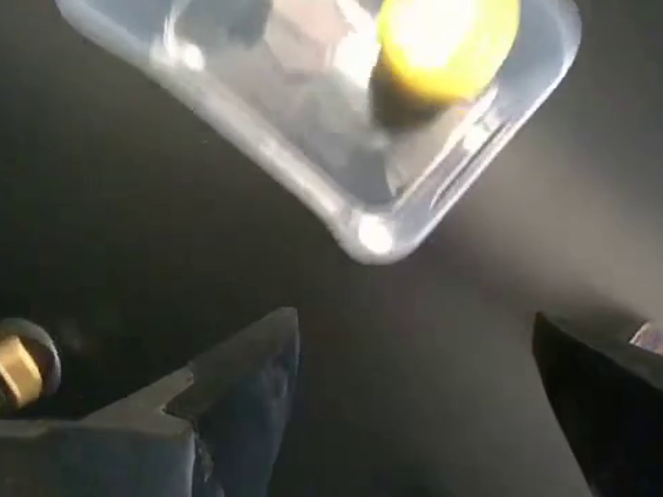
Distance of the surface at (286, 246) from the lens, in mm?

Looks like 293 mm.

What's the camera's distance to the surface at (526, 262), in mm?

Approximately 285 mm.

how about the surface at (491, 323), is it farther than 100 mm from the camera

yes

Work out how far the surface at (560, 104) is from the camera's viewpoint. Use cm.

Depth: 26.7 cm.

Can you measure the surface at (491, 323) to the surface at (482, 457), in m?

Straight line: 0.099 m.

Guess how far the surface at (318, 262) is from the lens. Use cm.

Looks like 29.4 cm.

